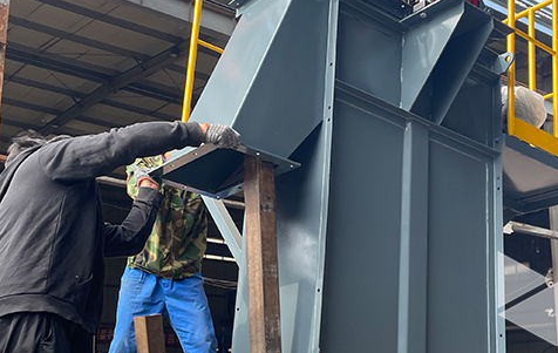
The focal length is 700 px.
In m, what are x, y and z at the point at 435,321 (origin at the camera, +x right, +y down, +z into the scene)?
(0.88, 0.82, 3.89)

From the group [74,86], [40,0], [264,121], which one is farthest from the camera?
[74,86]

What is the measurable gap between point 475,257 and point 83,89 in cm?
1435

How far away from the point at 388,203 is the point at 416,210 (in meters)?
0.19

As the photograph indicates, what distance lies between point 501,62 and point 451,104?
615mm

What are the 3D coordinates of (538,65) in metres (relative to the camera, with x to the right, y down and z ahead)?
(6.00, -2.58, 15.81)

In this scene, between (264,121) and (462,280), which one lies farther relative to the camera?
(462,280)

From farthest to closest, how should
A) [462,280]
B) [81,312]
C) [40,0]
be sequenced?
[40,0], [462,280], [81,312]

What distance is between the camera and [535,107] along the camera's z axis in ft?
16.4

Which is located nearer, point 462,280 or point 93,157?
point 93,157

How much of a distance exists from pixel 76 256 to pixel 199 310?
1797mm

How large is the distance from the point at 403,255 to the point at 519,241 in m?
25.5

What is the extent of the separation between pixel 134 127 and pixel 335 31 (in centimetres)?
132

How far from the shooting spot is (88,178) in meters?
3.03

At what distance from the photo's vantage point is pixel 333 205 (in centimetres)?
355

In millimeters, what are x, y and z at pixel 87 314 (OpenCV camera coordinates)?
(-795, 576, 2966)

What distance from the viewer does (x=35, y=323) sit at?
9.05 feet

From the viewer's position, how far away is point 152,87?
1692cm

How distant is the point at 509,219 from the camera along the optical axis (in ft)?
18.8

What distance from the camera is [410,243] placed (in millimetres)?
3797

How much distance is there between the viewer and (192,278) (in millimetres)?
4719

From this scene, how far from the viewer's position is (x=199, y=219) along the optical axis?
4887 mm

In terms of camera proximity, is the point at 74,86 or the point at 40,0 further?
the point at 74,86
